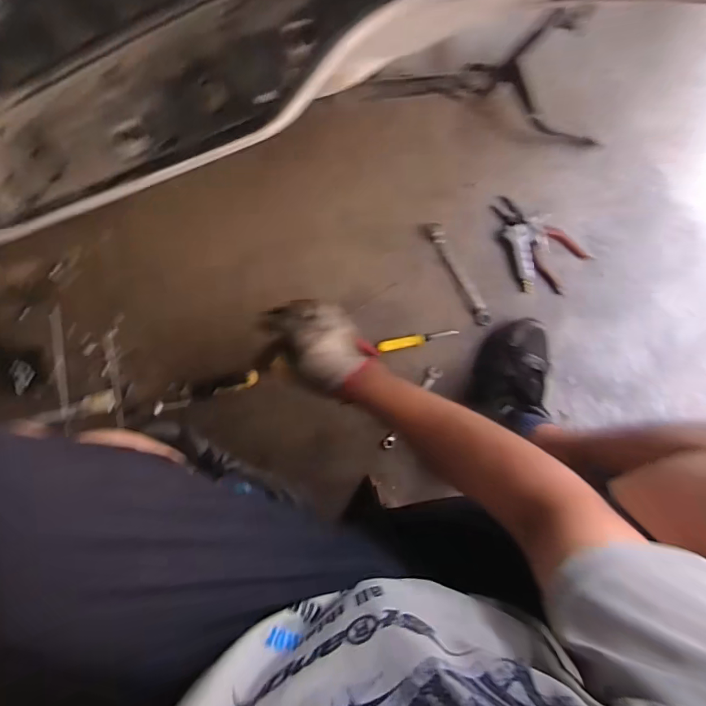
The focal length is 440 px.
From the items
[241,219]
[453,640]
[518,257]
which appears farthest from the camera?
[518,257]

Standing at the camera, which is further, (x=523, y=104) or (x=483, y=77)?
(x=523, y=104)

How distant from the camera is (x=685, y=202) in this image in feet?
2.44

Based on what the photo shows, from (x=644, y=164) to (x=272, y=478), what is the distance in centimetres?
81.9

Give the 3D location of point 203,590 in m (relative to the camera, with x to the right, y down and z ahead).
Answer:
(-0.123, 0.195, 0.363)

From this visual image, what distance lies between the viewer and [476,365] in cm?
75.8

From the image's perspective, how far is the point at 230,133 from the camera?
39.3 centimetres

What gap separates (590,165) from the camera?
0.81 metres

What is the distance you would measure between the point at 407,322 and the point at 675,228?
0.50 metres

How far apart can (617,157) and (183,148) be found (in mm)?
775

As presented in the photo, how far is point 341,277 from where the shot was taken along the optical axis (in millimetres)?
735

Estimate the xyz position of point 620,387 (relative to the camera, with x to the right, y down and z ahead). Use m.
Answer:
(0.501, 0.064, 0.828)

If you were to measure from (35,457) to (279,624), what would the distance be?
8.72 inches

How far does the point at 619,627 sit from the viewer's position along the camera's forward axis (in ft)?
0.89

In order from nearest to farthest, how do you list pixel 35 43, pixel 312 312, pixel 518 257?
1. pixel 35 43
2. pixel 312 312
3. pixel 518 257

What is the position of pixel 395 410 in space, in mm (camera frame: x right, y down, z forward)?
(45, 60, 463)

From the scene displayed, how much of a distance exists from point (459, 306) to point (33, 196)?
23.35 inches

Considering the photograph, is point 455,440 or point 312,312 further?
point 312,312

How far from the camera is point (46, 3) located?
1.054ft

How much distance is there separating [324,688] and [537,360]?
22.94 inches

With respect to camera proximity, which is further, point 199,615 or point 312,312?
point 312,312

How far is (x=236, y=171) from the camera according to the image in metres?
0.67

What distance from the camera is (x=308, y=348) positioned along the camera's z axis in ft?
1.62
